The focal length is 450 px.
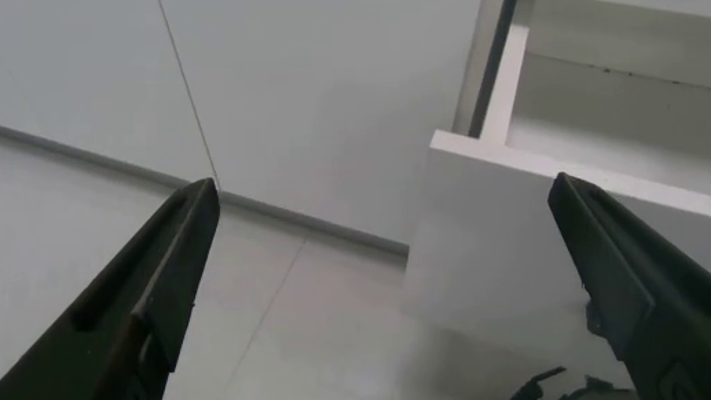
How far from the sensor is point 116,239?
0.815 metres

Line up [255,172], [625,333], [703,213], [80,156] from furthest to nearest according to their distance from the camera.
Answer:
1. [80,156]
2. [255,172]
3. [703,213]
4. [625,333]

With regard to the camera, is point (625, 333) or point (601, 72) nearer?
point (625, 333)

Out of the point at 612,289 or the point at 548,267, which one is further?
the point at 548,267

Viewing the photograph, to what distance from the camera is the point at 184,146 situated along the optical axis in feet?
2.341

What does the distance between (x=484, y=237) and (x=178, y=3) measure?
1.487ft

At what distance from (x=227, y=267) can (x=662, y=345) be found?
2.510ft

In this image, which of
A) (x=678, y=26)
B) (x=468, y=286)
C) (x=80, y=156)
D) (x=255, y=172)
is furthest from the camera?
(x=80, y=156)

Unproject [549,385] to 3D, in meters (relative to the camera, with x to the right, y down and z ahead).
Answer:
(0.296, 0.285, 0.671)

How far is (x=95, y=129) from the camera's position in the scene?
2.497 feet

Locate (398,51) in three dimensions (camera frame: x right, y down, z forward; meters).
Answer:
(0.044, -0.160, 0.480)

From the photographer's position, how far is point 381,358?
0.695 meters

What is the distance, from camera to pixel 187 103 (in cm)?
64.3

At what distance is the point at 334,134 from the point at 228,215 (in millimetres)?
361

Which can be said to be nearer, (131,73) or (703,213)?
(703,213)

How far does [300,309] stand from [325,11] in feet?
1.546

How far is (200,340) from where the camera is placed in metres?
0.700

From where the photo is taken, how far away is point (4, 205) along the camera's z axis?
33.53 inches

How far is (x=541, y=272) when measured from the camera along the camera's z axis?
318mm

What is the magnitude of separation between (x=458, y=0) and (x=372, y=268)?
490 mm

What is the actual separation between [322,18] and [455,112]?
0.180m

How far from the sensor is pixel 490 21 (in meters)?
0.429

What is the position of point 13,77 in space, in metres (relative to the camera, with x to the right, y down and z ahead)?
(-0.580, -0.207, 0.737)
